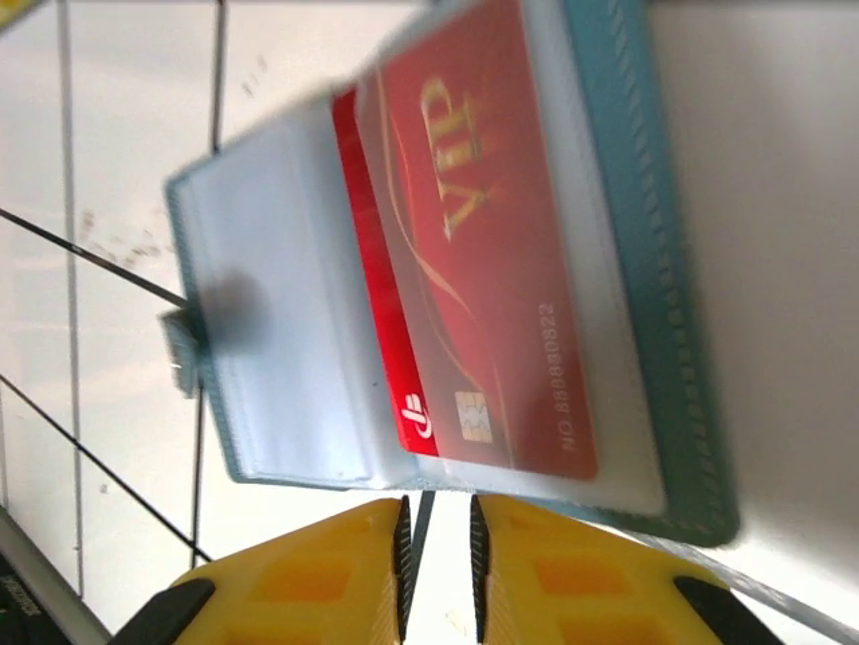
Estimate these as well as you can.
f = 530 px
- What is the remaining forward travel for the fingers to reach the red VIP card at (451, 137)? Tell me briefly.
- Around 36 mm to go.
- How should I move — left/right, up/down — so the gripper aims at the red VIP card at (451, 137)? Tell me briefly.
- 2 mm right and 60 mm up to line up with the red VIP card at (451, 137).
